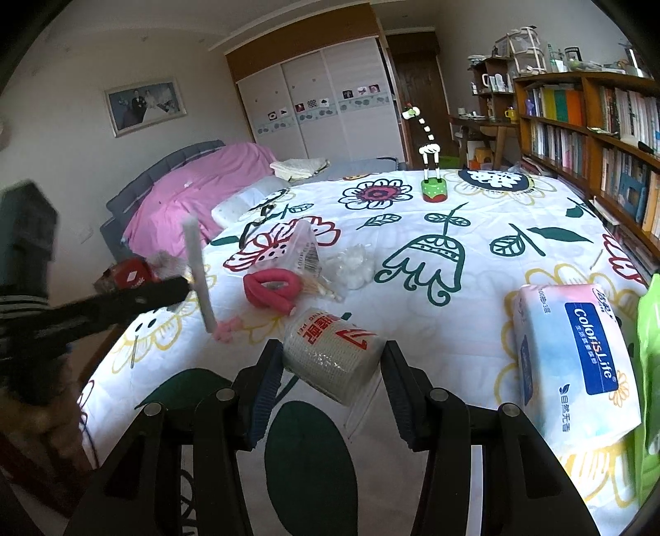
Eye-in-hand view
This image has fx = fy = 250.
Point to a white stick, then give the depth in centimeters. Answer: (198, 272), 15.8 cm
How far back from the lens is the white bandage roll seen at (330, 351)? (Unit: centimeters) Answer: The white bandage roll seen at (330, 351) lies at roughly 10.3 cm from the camera.
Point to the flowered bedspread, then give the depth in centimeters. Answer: (474, 264), 24.8 cm
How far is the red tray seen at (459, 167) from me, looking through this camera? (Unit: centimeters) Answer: There isn't a red tray in this view.
